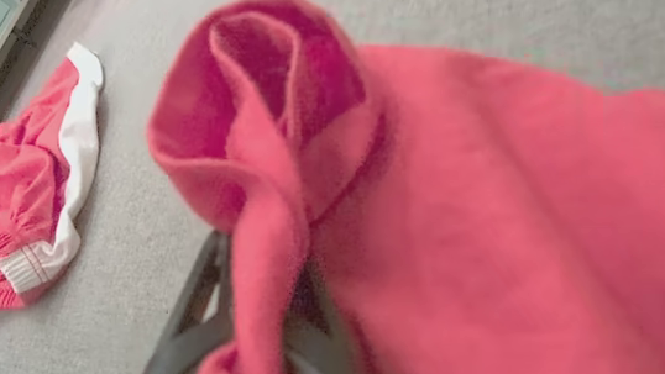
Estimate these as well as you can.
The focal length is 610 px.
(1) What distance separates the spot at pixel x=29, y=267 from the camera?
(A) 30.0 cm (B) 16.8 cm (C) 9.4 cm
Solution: A
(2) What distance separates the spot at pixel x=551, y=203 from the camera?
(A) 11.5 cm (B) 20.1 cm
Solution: A
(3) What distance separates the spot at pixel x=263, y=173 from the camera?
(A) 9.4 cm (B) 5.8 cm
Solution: A
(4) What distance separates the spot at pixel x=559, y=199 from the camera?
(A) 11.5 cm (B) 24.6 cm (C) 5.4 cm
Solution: A
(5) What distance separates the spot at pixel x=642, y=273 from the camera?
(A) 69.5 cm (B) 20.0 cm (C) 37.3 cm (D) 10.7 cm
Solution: D
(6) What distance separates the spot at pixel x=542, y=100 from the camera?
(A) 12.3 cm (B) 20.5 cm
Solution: A
